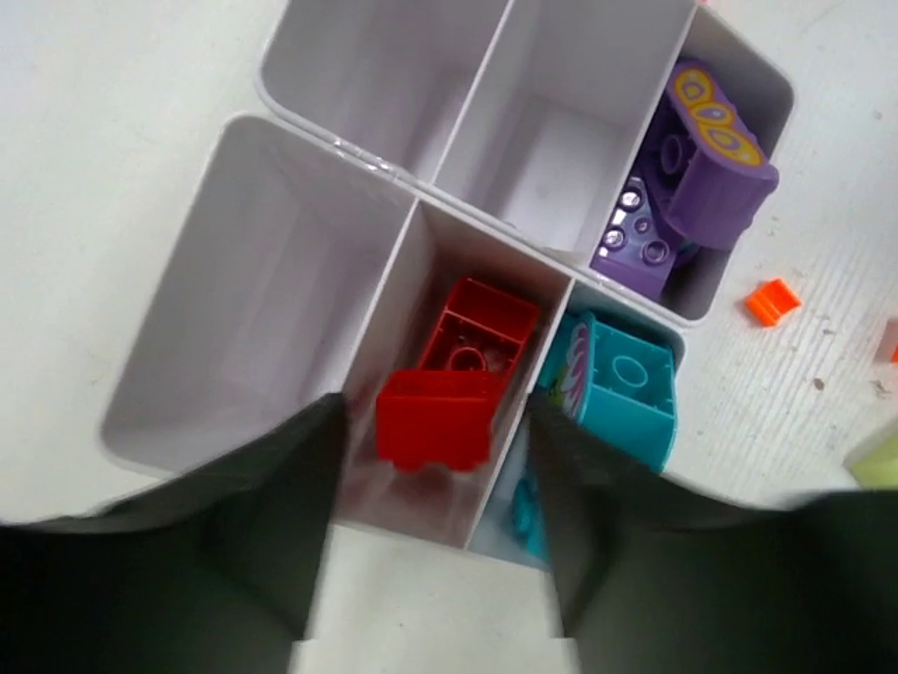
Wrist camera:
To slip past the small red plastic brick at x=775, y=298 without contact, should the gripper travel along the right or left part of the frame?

Left.

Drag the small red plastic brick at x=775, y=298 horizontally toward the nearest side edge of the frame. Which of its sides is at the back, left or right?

Left.

